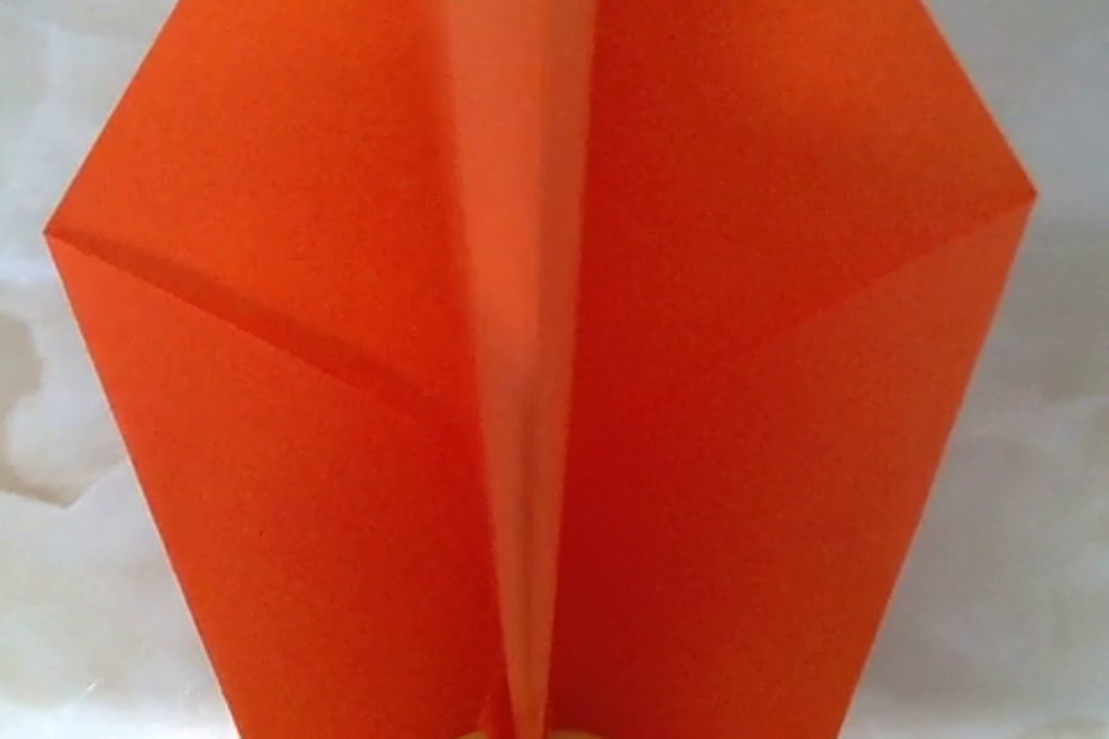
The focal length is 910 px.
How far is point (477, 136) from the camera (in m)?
0.083
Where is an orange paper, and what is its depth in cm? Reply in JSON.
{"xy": [360, 279], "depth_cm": 8.0}
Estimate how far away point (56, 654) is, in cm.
12.0
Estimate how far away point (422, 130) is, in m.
0.083
